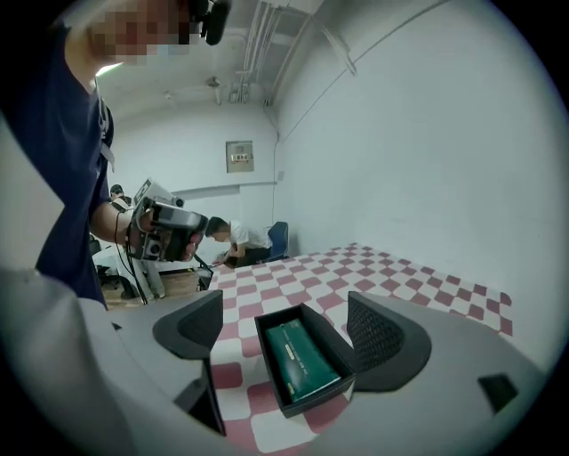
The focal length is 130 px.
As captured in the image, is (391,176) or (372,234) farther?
(372,234)

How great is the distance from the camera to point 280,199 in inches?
93.36

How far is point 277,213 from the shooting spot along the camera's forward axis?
2.443 metres

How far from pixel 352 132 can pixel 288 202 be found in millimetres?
1396

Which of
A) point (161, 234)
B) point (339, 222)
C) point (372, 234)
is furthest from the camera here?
point (339, 222)

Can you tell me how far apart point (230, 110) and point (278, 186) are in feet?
5.413

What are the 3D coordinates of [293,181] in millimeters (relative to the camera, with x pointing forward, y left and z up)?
(1801, -116, 643)

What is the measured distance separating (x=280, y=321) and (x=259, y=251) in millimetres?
1379

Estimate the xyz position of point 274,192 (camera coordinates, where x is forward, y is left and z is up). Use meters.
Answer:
(2.391, 0.204, 0.634)

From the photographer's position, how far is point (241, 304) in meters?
0.435

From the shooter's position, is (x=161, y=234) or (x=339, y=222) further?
(x=339, y=222)

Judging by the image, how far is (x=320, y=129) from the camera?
1093 mm

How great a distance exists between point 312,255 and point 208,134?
98.54 inches

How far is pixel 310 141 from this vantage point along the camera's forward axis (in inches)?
50.37

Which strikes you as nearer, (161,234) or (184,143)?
(161,234)

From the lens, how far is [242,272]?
2.206 ft

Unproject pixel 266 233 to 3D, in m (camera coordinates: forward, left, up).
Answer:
(2.392, 0.345, -0.110)

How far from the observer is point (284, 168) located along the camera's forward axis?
2062 mm

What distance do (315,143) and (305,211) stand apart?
77.3 centimetres

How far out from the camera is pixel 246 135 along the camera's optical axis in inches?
79.30

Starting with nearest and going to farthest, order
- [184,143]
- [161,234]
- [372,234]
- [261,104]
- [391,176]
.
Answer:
1. [161,234]
2. [391,176]
3. [372,234]
4. [184,143]
5. [261,104]

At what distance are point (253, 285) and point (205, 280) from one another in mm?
1192

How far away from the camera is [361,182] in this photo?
0.820 m
